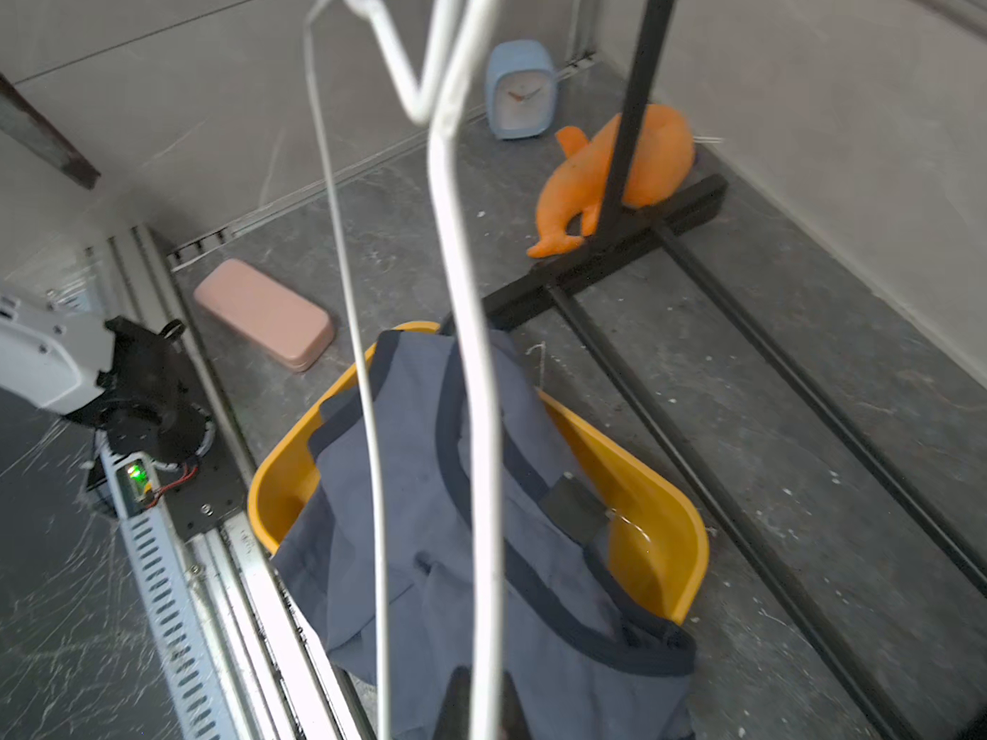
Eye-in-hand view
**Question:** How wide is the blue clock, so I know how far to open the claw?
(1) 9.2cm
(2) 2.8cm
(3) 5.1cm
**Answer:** 1

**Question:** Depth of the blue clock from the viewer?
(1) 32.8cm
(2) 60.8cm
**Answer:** 2

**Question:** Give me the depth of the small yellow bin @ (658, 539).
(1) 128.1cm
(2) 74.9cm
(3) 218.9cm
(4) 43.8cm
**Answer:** 4

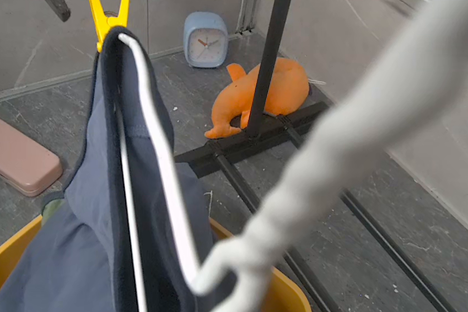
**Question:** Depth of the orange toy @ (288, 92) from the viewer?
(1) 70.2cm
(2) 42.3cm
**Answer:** 1

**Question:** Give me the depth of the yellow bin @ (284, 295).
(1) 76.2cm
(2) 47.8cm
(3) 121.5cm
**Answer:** 2

